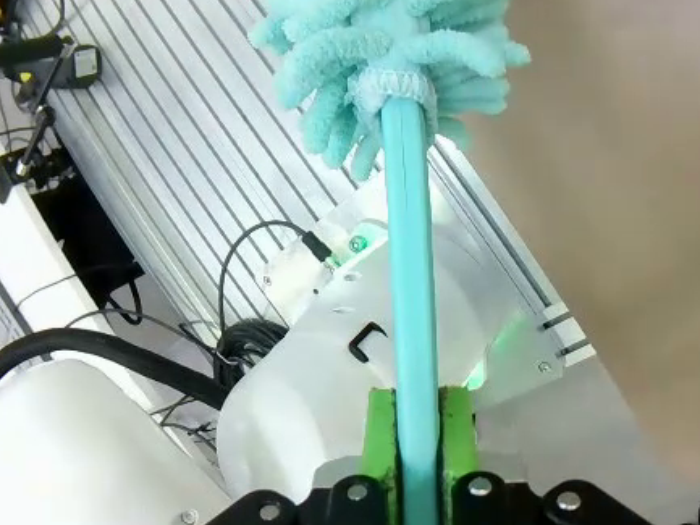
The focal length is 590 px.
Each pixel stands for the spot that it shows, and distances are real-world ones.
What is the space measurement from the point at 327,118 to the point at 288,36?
0.022m

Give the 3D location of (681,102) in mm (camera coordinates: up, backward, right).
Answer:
(78, -248, 160)

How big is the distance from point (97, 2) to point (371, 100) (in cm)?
61.4

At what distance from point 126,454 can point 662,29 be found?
1.066ft

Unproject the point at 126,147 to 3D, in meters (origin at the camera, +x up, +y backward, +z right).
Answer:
(0.136, -0.665, -0.268)

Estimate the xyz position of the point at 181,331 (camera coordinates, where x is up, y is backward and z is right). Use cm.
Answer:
(-9.1, -75.2, -22.1)

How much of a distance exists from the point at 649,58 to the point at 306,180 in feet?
1.181

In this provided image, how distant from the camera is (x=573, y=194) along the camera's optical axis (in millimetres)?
300

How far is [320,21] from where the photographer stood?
12.8cm

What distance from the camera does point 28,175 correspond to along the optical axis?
2.186ft

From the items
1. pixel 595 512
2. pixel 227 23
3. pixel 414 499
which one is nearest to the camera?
pixel 595 512

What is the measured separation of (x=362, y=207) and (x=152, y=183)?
11.08 inches

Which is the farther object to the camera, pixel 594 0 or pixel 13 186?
pixel 13 186

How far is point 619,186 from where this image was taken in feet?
0.931

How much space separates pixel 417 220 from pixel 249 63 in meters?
0.461

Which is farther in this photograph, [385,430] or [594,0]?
[594,0]

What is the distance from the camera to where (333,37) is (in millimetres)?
127

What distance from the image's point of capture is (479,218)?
0.452 m

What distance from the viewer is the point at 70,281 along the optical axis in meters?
0.657

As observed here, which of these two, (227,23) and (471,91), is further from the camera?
(227,23)

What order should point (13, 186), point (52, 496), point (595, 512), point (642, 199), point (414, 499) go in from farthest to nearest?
point (13, 186) > point (642, 199) > point (52, 496) > point (414, 499) > point (595, 512)

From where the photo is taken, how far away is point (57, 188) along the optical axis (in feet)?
2.356

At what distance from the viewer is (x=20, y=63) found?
1.554 feet
